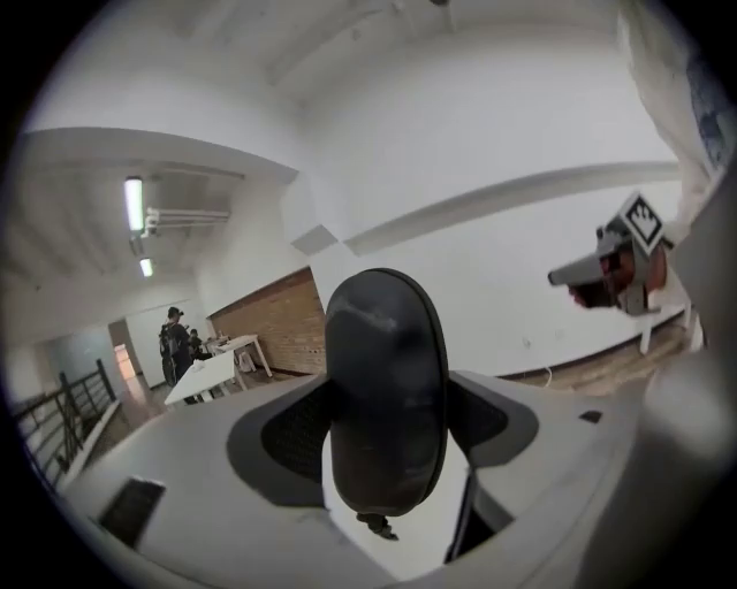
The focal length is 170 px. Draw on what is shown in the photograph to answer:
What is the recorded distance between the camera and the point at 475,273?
1103 mm

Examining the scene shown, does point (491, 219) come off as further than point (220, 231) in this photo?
No

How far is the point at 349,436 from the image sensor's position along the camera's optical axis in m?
0.095

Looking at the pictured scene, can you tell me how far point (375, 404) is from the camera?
0.292ft

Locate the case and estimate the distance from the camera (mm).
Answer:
(386, 390), 88 mm

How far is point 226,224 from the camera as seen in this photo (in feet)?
6.462

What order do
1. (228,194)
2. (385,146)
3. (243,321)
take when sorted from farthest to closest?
(243,321) > (228,194) > (385,146)

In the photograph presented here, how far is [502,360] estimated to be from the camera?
1.135m

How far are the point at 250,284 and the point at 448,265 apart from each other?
2.276 metres

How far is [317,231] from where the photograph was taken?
1.180 metres

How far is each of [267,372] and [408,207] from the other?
9.252 feet

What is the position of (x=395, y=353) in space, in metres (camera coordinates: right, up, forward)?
(0.012, -0.032, 0.088)

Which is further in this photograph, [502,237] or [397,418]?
[502,237]

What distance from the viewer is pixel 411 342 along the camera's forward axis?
8.8 cm

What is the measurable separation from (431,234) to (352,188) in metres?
0.643

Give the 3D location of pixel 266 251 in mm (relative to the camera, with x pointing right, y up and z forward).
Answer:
(-1181, 466, 1728)

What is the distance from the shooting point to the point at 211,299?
8.697 ft

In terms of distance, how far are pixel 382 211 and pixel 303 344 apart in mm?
1739
